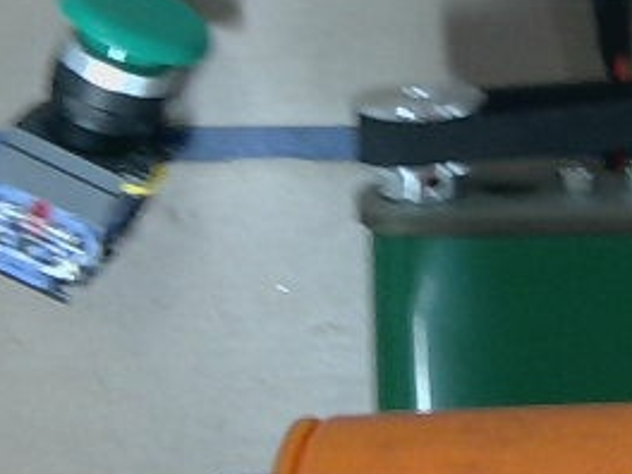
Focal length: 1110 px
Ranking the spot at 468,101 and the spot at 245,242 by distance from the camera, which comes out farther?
spot at 245,242
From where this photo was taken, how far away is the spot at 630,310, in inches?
8.9
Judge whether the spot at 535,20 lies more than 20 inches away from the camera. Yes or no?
no
